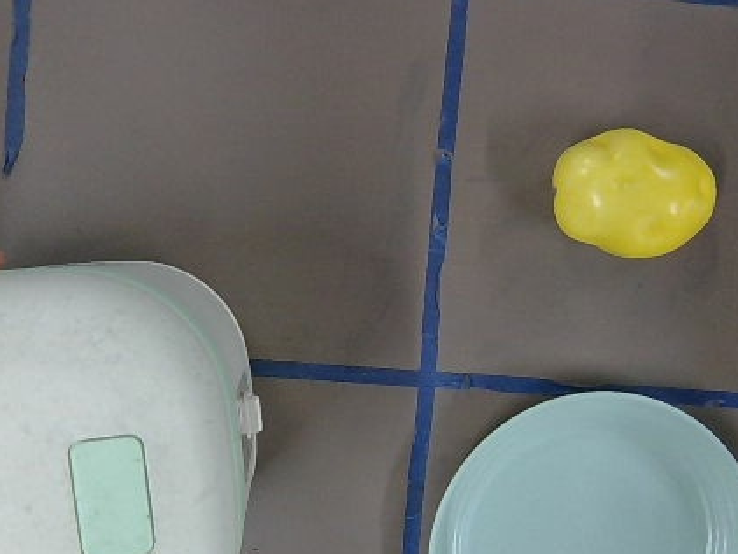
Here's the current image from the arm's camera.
1. Give the depth of the spot at pixel (x=696, y=474) relative to the camera.
47.9 cm
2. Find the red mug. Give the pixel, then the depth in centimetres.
I can't see the red mug here.
3. Tell me if the cooker at (x=18, y=467) is nearer to the camera than 40 cm.
yes
